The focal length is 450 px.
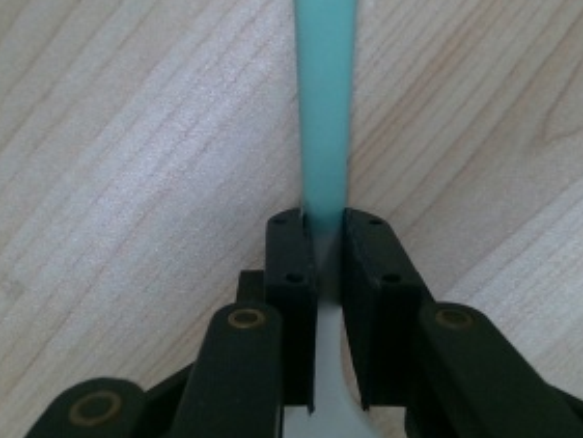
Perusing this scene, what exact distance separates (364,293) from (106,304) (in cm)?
6.7

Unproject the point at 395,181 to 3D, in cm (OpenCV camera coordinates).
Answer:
(2.4, -0.9, 10.6)

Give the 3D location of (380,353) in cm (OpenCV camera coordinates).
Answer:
(1.5, 2.3, 7.6)

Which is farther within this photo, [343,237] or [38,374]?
[38,374]

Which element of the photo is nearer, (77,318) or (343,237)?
(343,237)

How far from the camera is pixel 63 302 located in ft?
0.359

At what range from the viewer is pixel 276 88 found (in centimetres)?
10.2

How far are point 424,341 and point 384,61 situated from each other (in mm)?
63

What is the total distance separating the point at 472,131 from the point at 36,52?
0.101 meters

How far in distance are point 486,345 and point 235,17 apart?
3.25 inches

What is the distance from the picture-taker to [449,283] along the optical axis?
0.110 meters

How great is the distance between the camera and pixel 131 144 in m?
0.104

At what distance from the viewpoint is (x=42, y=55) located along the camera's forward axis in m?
0.100

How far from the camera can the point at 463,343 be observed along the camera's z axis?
0.066 m

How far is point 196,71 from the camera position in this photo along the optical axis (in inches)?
3.99

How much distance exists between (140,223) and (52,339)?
38 mm

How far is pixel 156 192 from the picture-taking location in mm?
106

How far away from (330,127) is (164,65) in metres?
0.040

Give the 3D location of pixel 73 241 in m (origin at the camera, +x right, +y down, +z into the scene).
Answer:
(-0.053, 0.006, 0.107)

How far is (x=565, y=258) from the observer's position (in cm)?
10.9
